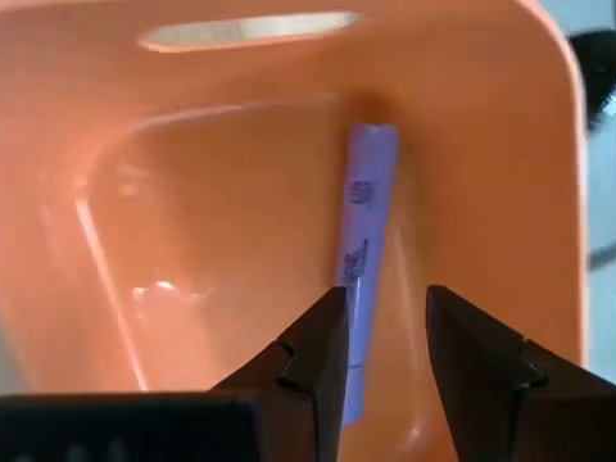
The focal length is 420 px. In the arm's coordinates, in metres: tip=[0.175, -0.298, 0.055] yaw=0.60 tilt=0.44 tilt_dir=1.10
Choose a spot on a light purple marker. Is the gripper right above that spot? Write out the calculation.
Light purple marker: pixel (361, 244)
Spot straight below the gripper: (318, 255)
Offset right in the picture ≈ 0.012 m
Offset up in the picture ≈ 0.007 m
Picture right, in the arm's axes = (cos(yaw), sin(yaw)) = (cos(0.60), sin(0.60)) = (0.825, 0.565)
Picture up, in the arm's axes = (-sin(yaw), cos(yaw)) = (-0.565, 0.825)
Move = offset right * picture right + offset up * picture up = 0.012 * (0.825, 0.565) + 0.007 * (-0.565, 0.825) = (0.006, 0.013) m
Goal = tip + move = (0.175, -0.298) + (0.006, 0.013) = (0.181, -0.285) m
Distance to move = sqrt(0.006^2 + 0.013^2) = 0.014 m
Lined up (within 0.02 m)? 0.014 < 0.02, so yes
